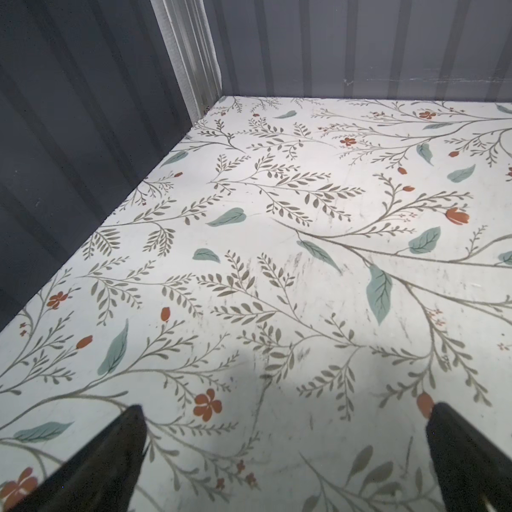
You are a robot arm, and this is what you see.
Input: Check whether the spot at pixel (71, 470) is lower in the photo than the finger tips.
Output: Yes.
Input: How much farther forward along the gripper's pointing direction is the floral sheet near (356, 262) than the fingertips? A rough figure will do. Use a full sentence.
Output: In the gripper's forward direction, the gap from the tips to the floral sheet near (356, 262) measures 11 centimetres.
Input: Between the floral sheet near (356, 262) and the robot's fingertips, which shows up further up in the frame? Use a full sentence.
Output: In the frame, the floral sheet near (356, 262) appears further up.
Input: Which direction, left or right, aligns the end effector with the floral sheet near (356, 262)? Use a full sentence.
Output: To line up with the floral sheet near (356, 262), the gripper must shift right.
